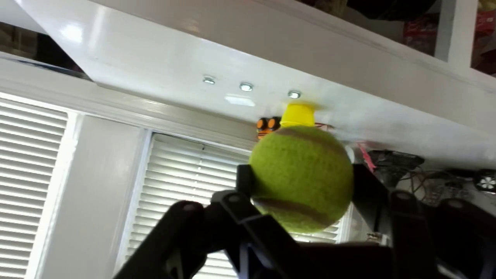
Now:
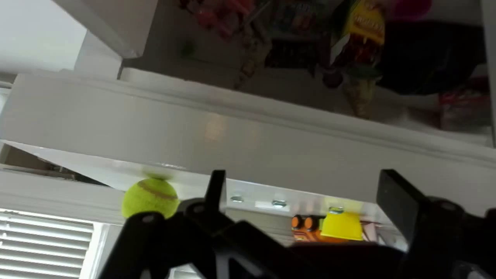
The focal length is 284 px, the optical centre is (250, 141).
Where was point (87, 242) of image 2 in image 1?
[62, 129]
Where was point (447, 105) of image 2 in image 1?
[409, 37]
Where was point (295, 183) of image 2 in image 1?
[262, 52]
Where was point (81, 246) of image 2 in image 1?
[56, 132]
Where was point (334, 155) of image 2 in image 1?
[298, 34]
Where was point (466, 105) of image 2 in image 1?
[426, 39]
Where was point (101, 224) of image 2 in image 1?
[76, 114]
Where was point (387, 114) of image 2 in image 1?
hidden
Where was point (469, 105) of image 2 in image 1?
[428, 39]
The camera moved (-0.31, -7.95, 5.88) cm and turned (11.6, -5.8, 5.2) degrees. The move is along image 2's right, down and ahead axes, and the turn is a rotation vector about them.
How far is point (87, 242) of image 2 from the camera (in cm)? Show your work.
Same point in image 1: (62, 129)
Lens distortion: small
With the camera's turn undone = (62, 129) rotated by (-11.6, 5.8, -5.2) degrees = (100, 201)
Shift in y = 201 - 242 = -41 px
Pixels from centre = 201 - 141 = 60 px
Depth = (focal length * move down - pixels from centre * move ahead) / shift = (284 * (-7.95) - 60 * 5.88) / (-41) = (-2257.8 - 352.8) / (-41) = -2610.6 / (-41) = 63.7 cm
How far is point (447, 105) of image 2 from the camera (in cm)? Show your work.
Same point in image 1: (409, 37)
Lens distortion: small
With the camera's turn undone = (409, 37) rotated by (-11.6, 5.8, -5.2) degrees = (431, 79)
Shift in y = 79 - 105 = -26 px
Pixels from centre = 79 - 141 = -62 px
Depth = (focal length * move down - pixels from centre * move ahead) / shift = (284 * (-7.95) - (-62) * 5.88) / (-26) = (-2257.8 - (-364.56)) / (-26) = -1893.24 / (-26) = 72.8 cm
